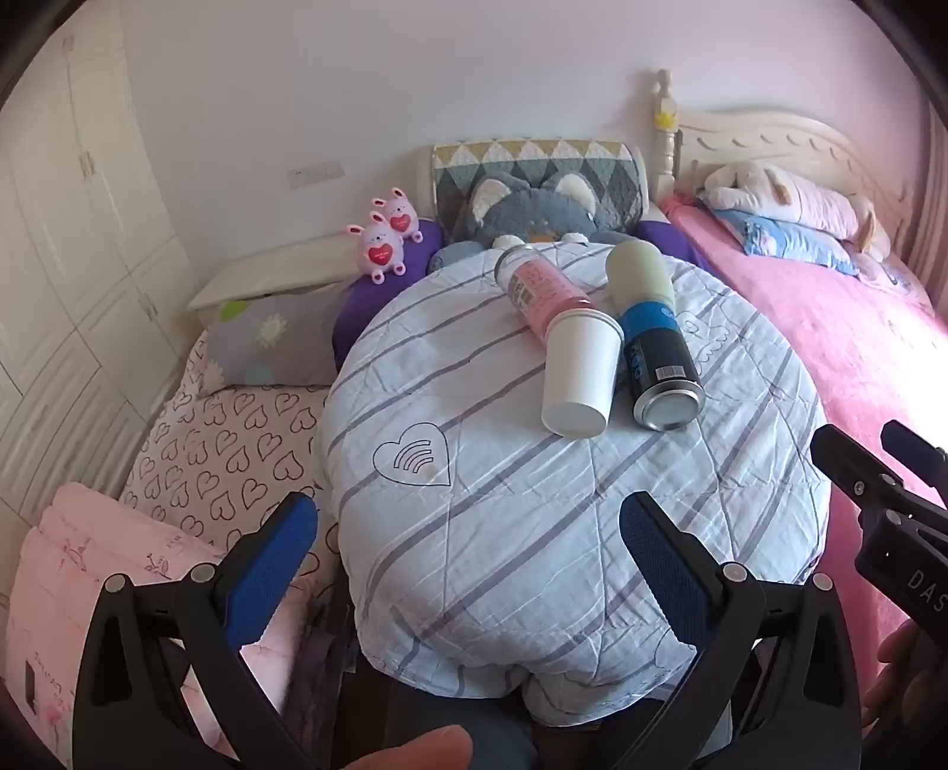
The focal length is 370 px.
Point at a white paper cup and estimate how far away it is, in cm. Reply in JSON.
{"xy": [584, 340], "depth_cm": 28.2}
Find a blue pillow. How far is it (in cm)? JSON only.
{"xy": [762, 236], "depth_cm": 76.2}
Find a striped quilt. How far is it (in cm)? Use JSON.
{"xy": [492, 570], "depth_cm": 22.3}
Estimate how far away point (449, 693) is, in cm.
27.8
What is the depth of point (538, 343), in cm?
37.6
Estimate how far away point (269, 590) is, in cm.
7.2
